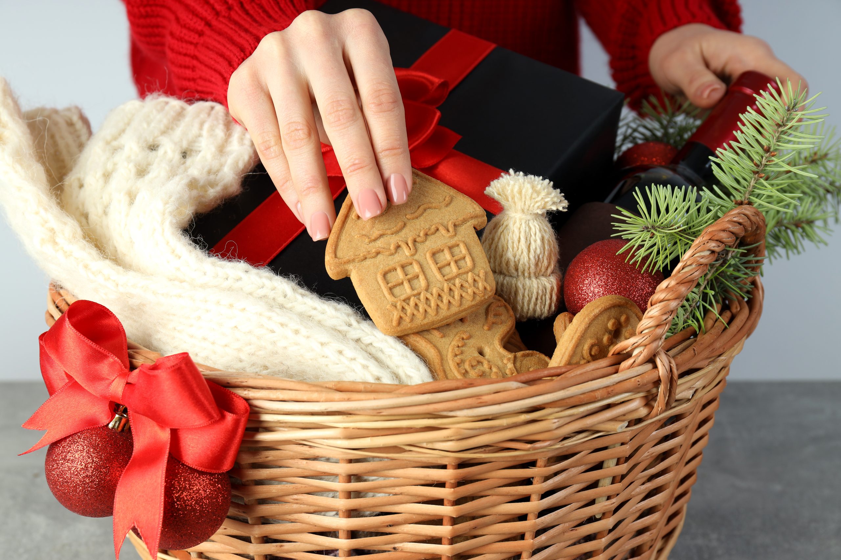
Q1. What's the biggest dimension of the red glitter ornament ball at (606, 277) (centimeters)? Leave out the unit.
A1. 5

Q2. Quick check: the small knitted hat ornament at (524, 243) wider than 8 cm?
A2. Nope

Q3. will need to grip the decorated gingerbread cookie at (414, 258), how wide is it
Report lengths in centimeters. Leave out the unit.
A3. 8

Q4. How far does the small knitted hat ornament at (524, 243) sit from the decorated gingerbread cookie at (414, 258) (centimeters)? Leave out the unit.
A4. 6

